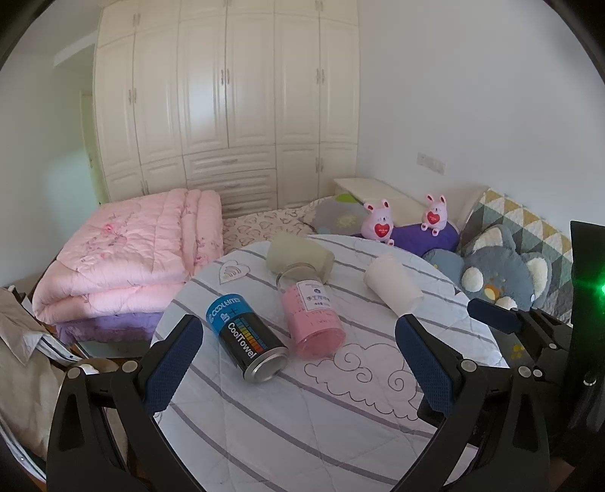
Point (x=354, y=62) — depth in cm? A rough figure will do.
Answer: 158
Of point (x=332, y=177) and point (x=315, y=374), which sits deeper in the scene?
Answer: point (x=332, y=177)
distance camera point (x=462, y=120)
I need it in cm. A rough figure will do.
Answer: 91
quick check: point (x=295, y=394) or point (x=308, y=422) closer to cam?
Answer: point (x=308, y=422)
Give me the range from the camera to point (x=325, y=321). I need it in cm. A rough figure will do.
Answer: 26
What distance separates point (x=295, y=394) from point (x=354, y=62) in cm? A rough figure will do.
Answer: 236
Point (x=462, y=120) and point (x=308, y=422): distance in cm? A rough figure will do.
Answer: 146
